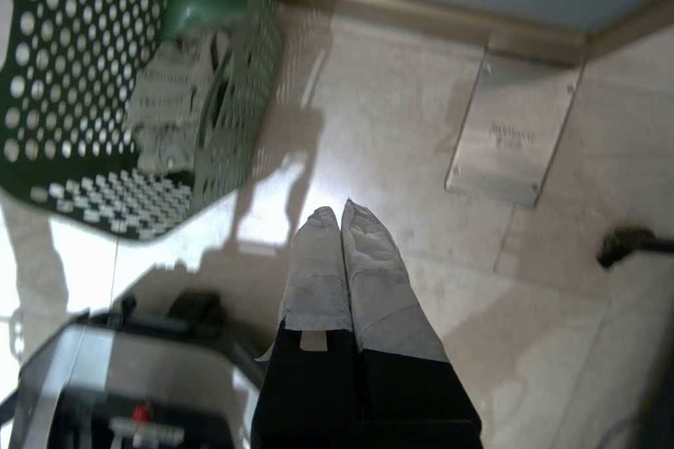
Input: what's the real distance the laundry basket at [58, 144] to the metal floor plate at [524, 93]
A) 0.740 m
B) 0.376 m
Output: A
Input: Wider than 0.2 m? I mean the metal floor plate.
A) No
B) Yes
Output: A
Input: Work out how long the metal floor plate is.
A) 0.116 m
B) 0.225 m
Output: B
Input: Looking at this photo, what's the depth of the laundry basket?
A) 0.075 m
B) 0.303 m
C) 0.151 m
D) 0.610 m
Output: D
